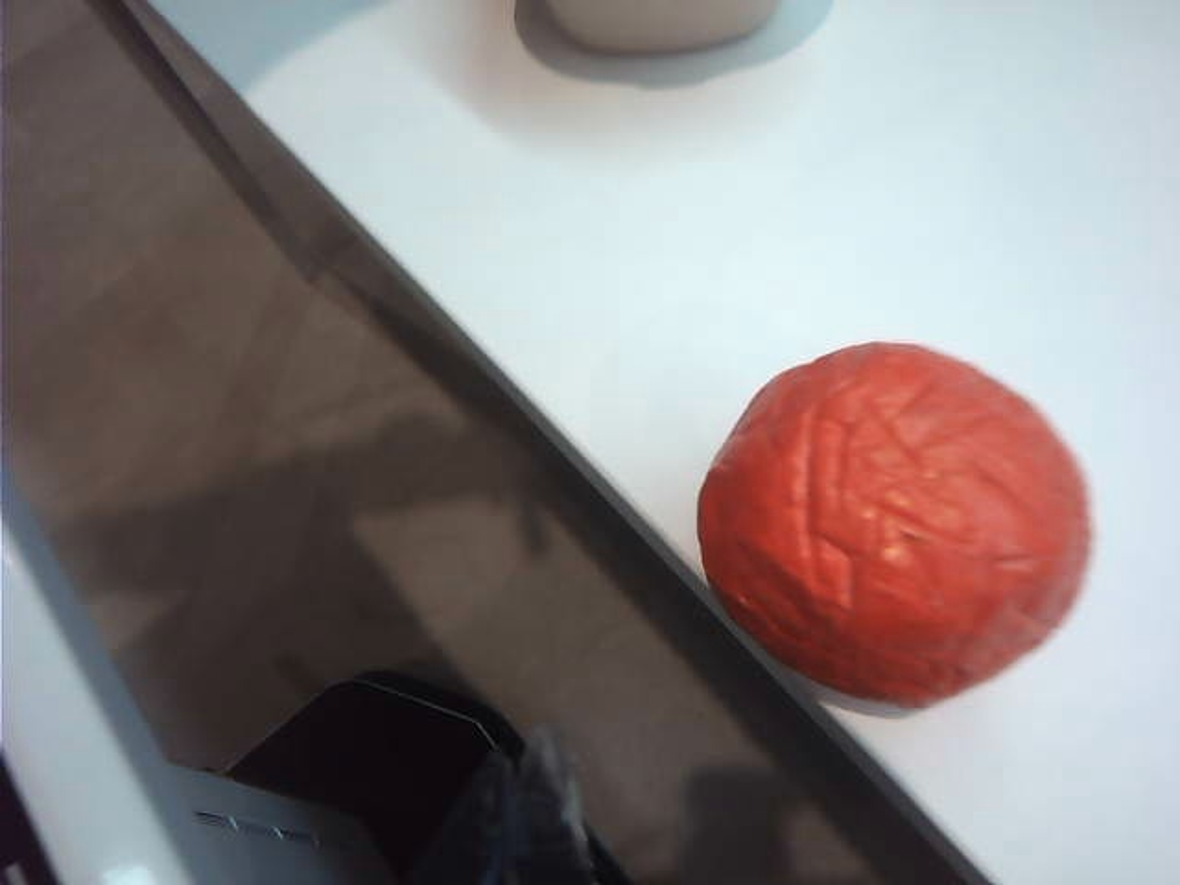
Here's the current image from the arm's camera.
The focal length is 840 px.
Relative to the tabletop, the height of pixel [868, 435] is 0.06 metres.
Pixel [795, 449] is 0.06 metres above the tabletop.
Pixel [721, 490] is 0.05 metres above the tabletop.
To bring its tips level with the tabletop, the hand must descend 0.11 metres.
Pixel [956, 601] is 0.06 metres above the tabletop.
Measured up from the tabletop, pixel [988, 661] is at 0.05 metres.
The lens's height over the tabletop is 0.21 metres.
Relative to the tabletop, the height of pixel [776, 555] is 0.05 metres.
